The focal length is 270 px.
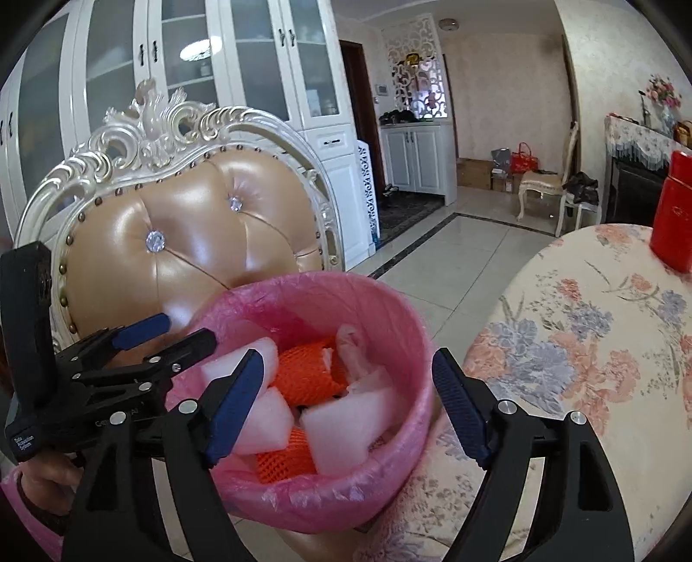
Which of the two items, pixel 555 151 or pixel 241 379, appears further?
pixel 555 151

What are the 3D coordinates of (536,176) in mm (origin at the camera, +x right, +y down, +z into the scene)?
(1907, -1108, 2032)

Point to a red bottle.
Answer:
[675, 225]

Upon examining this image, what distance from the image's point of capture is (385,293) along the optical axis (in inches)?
9.54

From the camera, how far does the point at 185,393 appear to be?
19.3cm

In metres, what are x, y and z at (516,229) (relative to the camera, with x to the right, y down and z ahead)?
(1.575, -0.524, 2.102)

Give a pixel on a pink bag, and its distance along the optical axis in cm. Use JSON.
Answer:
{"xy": [303, 288], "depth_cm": 28.9}

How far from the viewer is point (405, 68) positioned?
7.854 ft

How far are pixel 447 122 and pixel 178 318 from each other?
312.9 centimetres

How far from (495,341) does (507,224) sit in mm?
2564

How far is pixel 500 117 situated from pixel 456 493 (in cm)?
413.5

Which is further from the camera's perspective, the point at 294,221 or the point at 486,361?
the point at 294,221

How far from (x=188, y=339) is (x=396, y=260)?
187.5 centimetres

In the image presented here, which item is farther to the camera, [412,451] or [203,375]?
[203,375]

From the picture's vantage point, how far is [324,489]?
107 millimetres

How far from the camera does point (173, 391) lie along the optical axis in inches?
7.11

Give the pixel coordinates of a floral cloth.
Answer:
(584, 337)

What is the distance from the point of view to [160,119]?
246 mm

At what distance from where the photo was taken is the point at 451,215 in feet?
8.403

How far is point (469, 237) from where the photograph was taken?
208.7 cm
